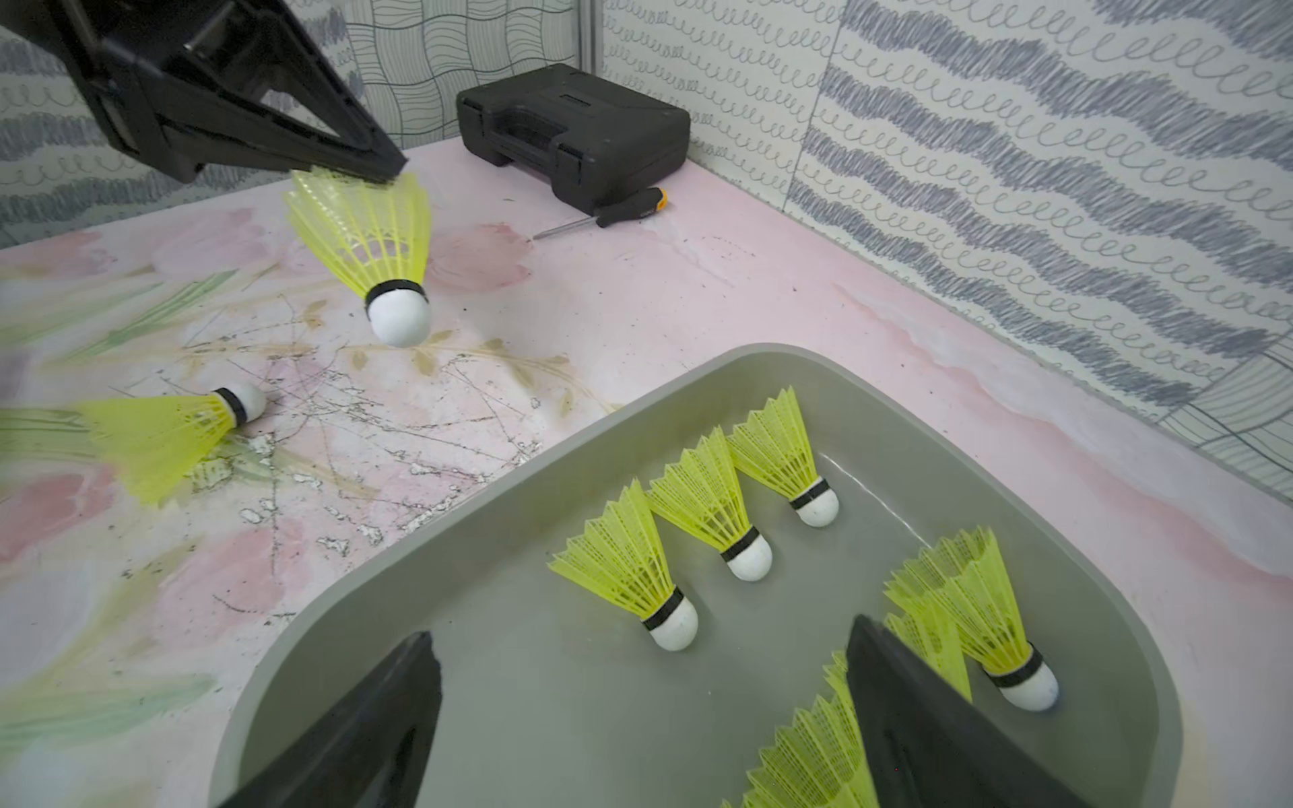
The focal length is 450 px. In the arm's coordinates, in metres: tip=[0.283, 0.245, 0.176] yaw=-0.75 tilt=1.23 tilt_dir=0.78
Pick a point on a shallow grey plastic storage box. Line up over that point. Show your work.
Shallow grey plastic storage box: pixel (581, 716)
Going straight down, the gripper lands at: (603, 763)
Error right in the picture: about -0.013 m
Error up in the picture: about 0.017 m
Picture right, in the arm's axes = (cos(yaw), sin(yaw)) = (cos(-0.75), sin(-0.75)) = (0.732, -0.682)
Picture up, in the arm's axes = (-sin(yaw), cos(yaw)) = (0.682, 0.732)
Move = error right * picture right + error up * picture up = -0.013 * (0.732, -0.682) + 0.017 * (0.682, 0.732) = (0.002, 0.021) m
Target = tip + move = (0.283, 0.245) + (0.002, 0.021) = (0.285, 0.266) m
Distance to move = sqrt(0.002^2 + 0.021^2) = 0.021 m
Lined up already (within 0.02 m)? 0.021 >= 0.02, so no
